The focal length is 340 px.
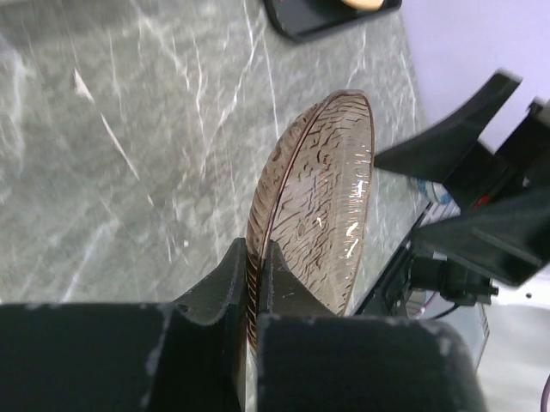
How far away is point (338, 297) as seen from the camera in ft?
0.69

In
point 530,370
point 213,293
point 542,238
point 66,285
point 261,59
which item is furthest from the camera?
point 530,370

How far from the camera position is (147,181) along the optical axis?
1.001 ft

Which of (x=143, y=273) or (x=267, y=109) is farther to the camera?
(x=267, y=109)

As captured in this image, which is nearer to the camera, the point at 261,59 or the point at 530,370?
the point at 261,59

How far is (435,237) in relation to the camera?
205 mm

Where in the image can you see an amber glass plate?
[318, 197]

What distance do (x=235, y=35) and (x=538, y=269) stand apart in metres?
0.35

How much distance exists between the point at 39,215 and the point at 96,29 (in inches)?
6.23

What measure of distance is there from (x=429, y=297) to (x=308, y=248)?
22.09 inches

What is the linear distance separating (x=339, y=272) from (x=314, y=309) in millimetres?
141

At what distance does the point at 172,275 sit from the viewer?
0.32 meters

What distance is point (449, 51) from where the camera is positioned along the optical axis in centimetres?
65.8

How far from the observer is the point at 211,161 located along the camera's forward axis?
0.35m

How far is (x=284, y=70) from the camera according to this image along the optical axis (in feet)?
1.38

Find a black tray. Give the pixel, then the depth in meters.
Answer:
(296, 18), 0.429 meters

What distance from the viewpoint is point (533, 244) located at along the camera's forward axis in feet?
0.68

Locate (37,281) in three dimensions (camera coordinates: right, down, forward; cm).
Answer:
(-17.7, 5.5, 24.9)

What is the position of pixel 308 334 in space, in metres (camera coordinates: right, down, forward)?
(0.003, 0.012, 0.032)
